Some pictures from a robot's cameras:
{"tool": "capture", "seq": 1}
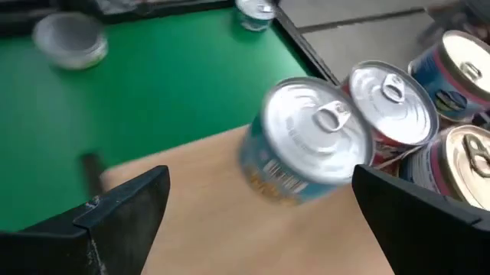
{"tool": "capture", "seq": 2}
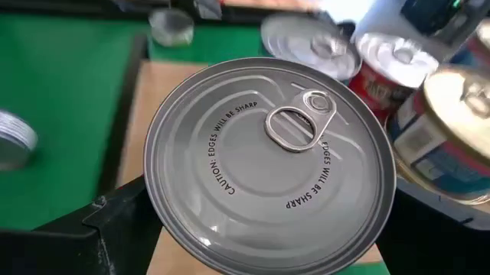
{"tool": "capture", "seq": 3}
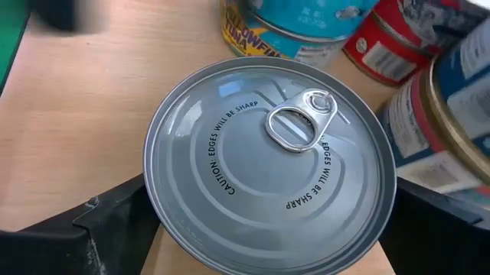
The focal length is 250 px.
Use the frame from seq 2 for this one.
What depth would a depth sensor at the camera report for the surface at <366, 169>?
86 mm

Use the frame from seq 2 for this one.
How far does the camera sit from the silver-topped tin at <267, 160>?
83 mm

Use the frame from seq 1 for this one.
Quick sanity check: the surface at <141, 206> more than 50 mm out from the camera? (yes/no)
yes

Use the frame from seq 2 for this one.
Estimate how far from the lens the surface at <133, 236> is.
73 mm

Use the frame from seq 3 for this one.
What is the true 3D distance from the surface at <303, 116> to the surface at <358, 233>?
41 mm

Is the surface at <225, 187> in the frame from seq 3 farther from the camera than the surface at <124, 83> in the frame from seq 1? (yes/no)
no

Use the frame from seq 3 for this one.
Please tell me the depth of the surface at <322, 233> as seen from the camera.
75 mm

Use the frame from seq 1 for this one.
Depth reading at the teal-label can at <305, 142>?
163 mm

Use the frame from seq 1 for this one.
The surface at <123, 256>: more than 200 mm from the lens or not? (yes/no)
no

